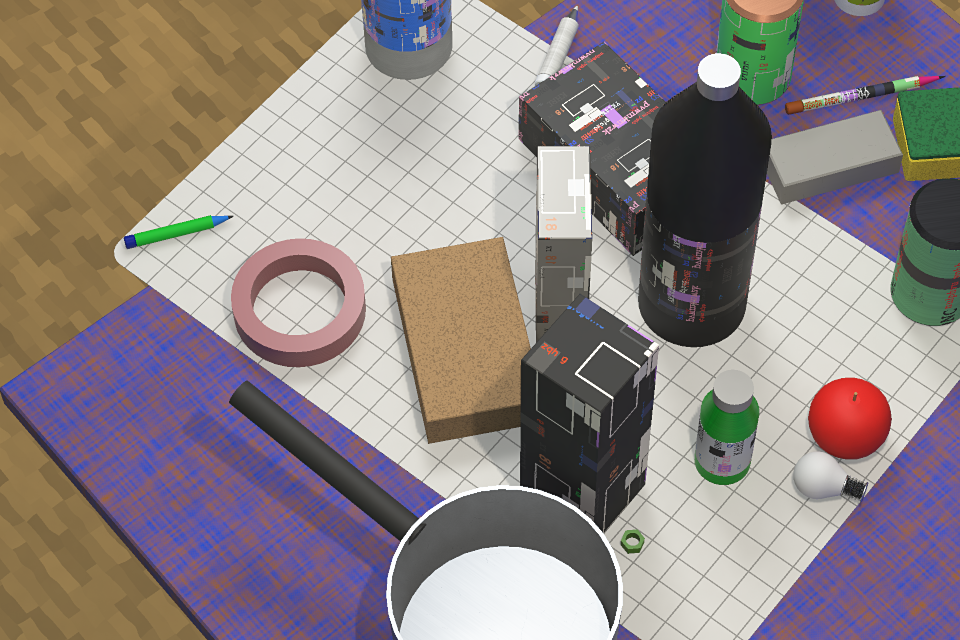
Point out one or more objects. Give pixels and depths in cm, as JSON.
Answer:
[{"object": "marker", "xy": [559, 46], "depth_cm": 214.9}]

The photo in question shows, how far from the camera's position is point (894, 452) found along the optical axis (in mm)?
1961

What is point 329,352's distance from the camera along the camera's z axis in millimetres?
2000

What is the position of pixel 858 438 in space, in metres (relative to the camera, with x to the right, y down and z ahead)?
(0.289, 0.091, 1.915)

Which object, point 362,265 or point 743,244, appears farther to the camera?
point 362,265

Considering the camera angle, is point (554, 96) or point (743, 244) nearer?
point (743, 244)

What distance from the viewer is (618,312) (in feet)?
6.658

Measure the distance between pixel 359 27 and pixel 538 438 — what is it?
50.8 cm

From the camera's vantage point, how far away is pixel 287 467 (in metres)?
1.961

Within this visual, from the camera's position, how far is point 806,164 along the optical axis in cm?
206.7

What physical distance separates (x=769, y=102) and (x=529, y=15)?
1033 millimetres

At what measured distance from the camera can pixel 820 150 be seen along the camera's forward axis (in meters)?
2.074

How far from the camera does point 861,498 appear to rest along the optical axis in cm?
191.6

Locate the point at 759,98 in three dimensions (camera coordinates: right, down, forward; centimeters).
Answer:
(23.7, -18.8, 212.3)

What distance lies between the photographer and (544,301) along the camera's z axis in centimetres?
193.2

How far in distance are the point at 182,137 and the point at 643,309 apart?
45.52 inches

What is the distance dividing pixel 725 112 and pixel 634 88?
29.2cm

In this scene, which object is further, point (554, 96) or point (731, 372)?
point (554, 96)
